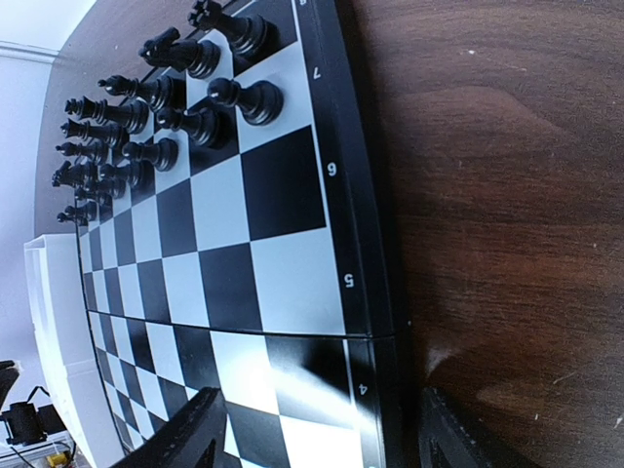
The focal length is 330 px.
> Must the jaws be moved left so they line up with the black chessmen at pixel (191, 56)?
Yep.
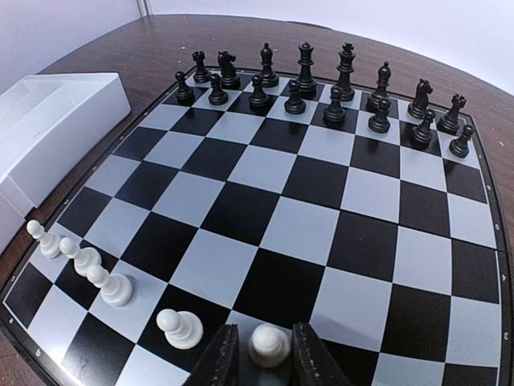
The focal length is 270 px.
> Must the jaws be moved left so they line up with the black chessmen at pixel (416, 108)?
Nope.
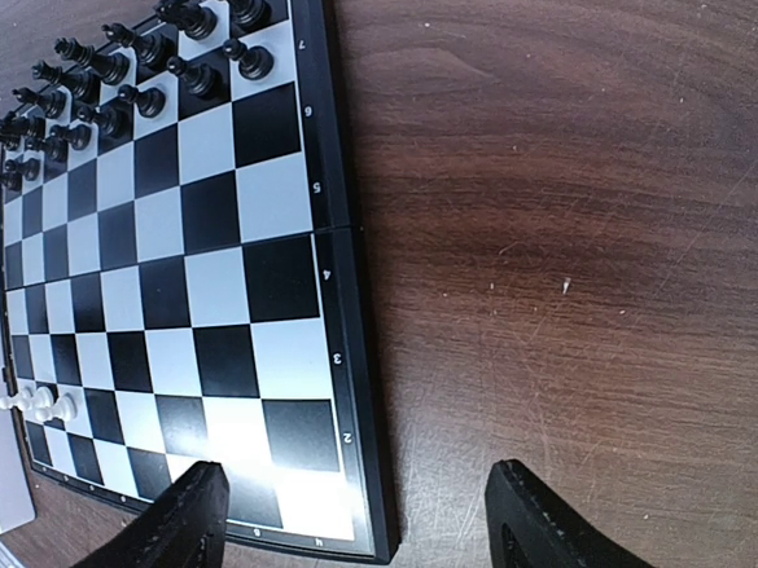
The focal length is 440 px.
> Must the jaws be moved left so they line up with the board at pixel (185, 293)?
Yep.
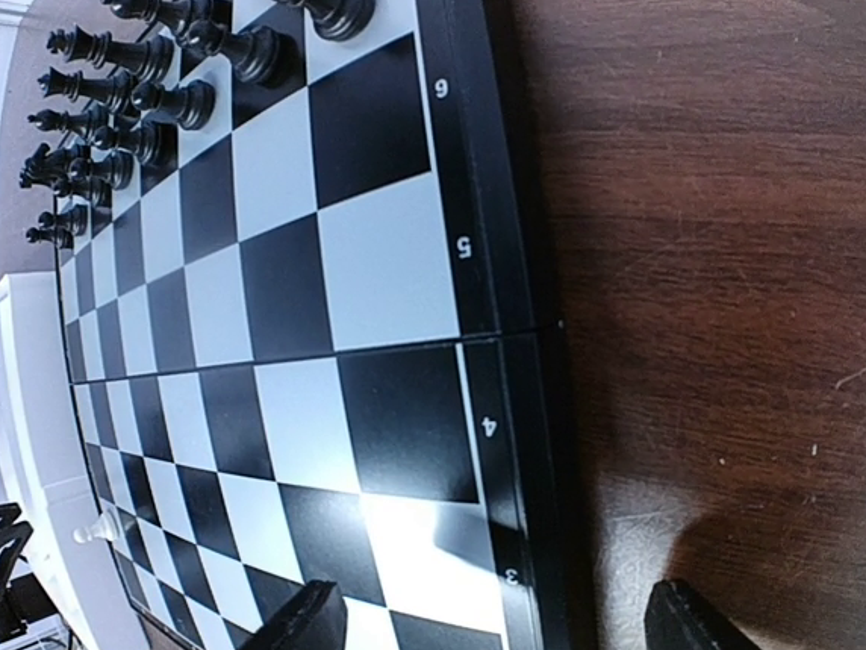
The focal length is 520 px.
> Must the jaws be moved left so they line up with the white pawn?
Yep.
